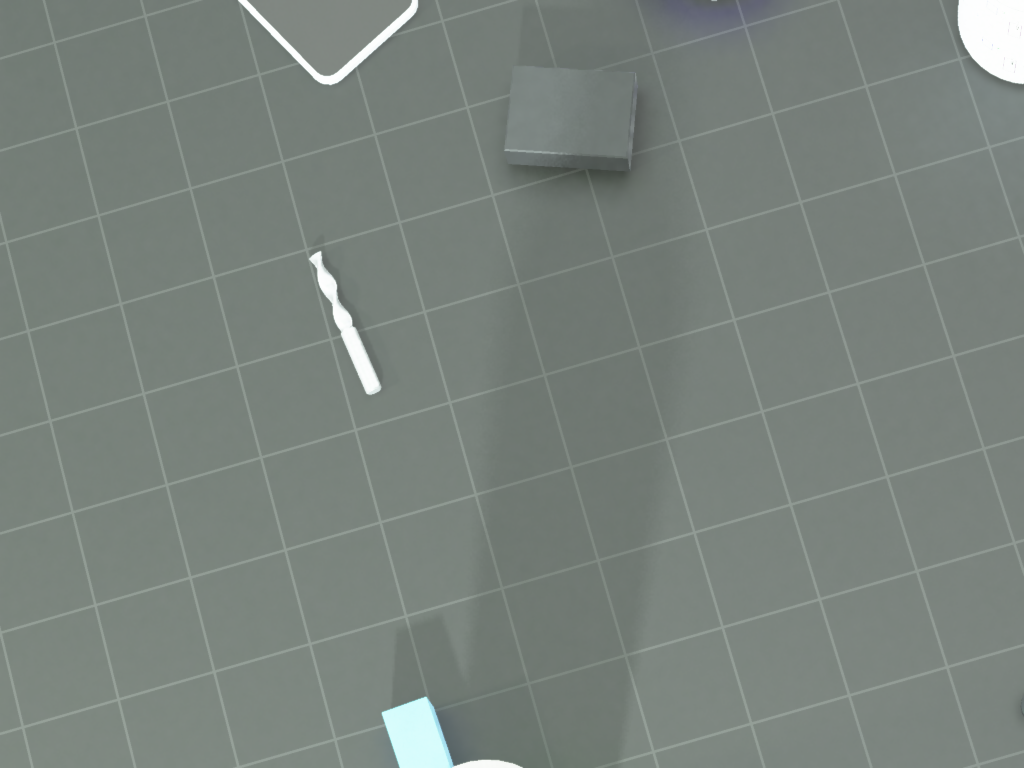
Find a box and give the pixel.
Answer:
[571, 118]

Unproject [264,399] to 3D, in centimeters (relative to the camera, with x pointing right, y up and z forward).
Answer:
(-12.8, -0.8, 173.3)

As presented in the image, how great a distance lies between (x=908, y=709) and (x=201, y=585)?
1.192ft

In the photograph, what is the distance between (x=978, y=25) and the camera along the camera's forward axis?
5.551ft

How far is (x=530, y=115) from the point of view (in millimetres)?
1735

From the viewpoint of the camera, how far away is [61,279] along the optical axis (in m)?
1.760

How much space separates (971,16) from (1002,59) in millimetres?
31

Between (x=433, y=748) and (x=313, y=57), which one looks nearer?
(x=433, y=748)

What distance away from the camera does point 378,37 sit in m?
1.769

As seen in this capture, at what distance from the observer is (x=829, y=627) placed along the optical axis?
1.676 metres

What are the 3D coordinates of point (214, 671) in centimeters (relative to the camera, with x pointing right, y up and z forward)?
(-15.1, -14.6, 170.0)

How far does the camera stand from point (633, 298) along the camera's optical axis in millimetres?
1729

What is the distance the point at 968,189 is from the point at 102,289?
0.454 m

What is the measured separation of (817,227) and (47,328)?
0.405 meters

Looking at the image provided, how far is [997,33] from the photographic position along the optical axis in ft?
5.511

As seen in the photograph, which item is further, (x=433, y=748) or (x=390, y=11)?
(x=390, y=11)

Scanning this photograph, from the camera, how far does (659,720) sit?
65.85 inches
